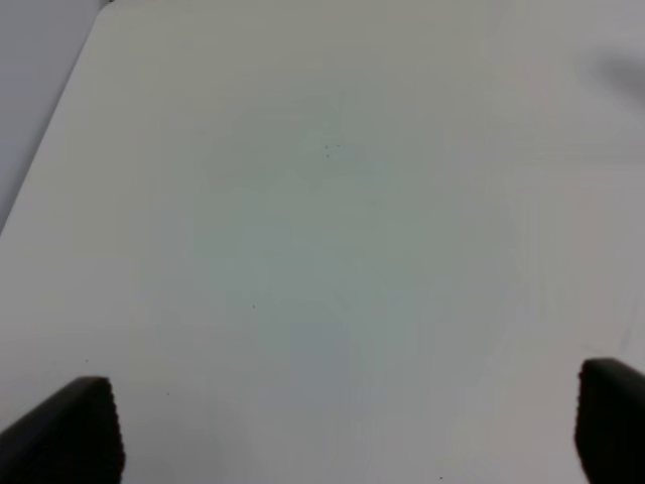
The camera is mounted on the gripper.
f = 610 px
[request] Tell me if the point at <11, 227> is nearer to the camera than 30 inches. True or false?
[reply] True
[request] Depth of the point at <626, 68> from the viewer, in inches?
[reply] About 19.8 inches
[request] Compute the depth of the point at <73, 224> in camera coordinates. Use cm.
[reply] About 41.4 centimetres
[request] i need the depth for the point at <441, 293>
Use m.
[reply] About 0.372 metres
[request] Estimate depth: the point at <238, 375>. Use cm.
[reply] About 34.3 centimetres
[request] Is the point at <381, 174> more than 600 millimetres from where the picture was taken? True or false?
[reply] False
